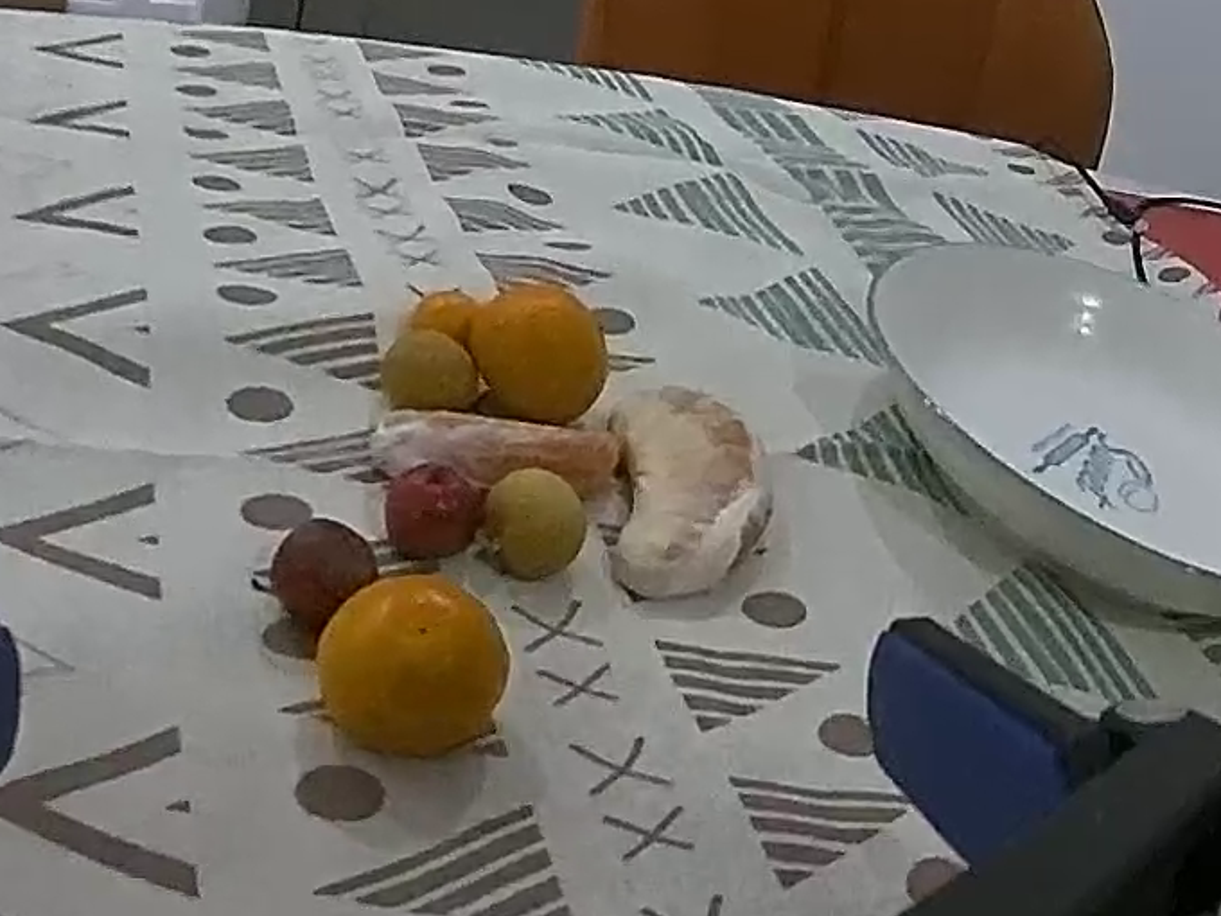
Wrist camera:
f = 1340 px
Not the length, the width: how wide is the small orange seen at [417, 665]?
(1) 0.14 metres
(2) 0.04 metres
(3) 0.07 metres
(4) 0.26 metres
(2) 0.04 metres
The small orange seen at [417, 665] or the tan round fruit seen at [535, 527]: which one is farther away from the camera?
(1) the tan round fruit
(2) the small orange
(1) the tan round fruit
